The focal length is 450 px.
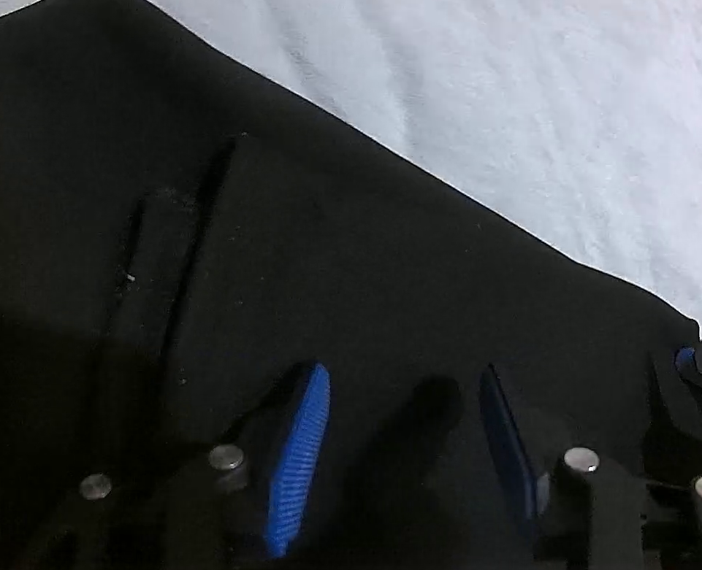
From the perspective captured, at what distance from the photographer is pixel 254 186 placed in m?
0.13

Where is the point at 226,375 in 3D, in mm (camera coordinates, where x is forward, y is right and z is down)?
(117, -34, 24)

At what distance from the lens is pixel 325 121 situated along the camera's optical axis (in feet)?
0.48

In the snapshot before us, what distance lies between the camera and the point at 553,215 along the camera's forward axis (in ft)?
0.63

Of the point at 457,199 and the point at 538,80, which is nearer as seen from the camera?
the point at 457,199

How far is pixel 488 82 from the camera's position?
8.00 inches

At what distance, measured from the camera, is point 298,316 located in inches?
5.08

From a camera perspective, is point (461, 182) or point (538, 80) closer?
point (461, 182)

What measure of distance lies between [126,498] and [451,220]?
0.438ft

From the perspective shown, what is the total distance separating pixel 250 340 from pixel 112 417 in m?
0.04

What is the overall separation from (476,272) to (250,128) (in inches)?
3.64

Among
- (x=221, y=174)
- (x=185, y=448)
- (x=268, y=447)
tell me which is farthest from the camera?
(x=221, y=174)

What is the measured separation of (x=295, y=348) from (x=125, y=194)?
0.07 metres

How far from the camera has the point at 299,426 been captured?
9.4 centimetres

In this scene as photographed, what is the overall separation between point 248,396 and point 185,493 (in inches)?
2.00

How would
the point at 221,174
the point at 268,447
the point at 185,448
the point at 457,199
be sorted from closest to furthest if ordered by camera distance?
the point at 268,447 → the point at 185,448 → the point at 221,174 → the point at 457,199

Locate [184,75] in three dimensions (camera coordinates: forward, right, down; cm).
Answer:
(13.2, -5.8, -6.9)

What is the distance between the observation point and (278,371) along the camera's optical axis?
0.12 metres

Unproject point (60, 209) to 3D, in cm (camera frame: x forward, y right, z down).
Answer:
(10.8, -8.4, -2.0)

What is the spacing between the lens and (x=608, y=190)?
0.22m

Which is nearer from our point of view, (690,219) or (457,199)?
(457,199)

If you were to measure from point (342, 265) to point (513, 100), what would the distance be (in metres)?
0.14

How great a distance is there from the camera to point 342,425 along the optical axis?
0.13 meters
